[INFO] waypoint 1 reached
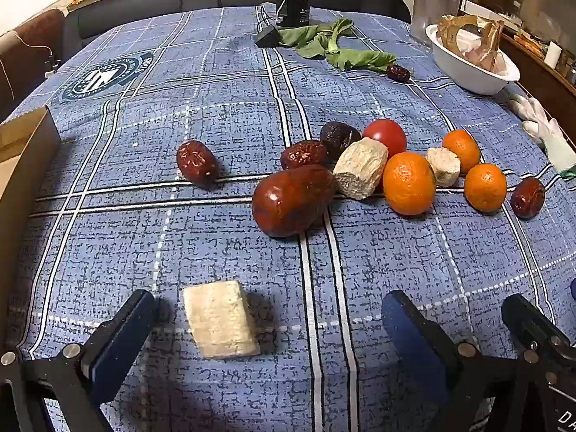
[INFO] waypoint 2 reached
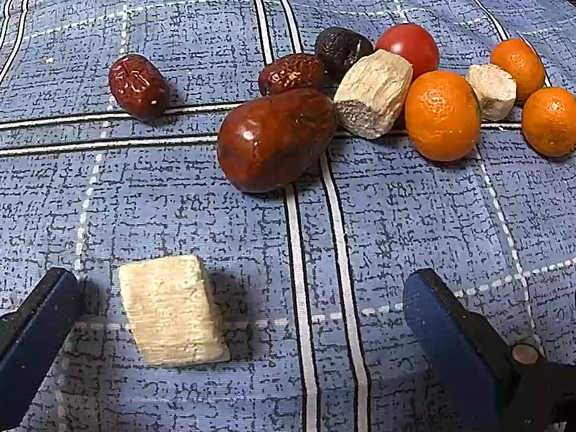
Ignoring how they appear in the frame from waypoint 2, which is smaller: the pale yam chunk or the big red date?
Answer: the pale yam chunk
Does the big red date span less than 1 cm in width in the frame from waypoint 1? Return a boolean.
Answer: false
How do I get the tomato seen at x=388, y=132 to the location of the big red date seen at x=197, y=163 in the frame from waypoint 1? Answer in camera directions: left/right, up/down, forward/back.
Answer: left by 11.3 cm / down by 2.2 cm / back by 0.4 cm
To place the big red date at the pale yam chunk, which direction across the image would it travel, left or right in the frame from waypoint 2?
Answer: left
